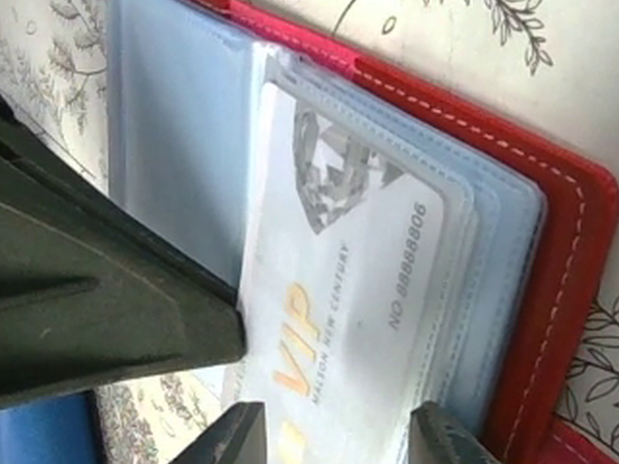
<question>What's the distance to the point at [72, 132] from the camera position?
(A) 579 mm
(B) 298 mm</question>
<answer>B</answer>
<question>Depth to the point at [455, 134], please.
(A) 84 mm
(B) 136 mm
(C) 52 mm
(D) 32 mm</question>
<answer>B</answer>
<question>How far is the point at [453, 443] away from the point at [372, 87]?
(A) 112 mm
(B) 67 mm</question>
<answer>B</answer>
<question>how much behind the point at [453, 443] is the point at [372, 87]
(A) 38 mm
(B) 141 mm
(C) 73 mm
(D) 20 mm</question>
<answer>A</answer>
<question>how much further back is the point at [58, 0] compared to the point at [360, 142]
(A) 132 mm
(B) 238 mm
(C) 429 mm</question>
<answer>A</answer>
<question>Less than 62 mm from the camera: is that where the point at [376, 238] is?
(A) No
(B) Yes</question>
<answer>A</answer>
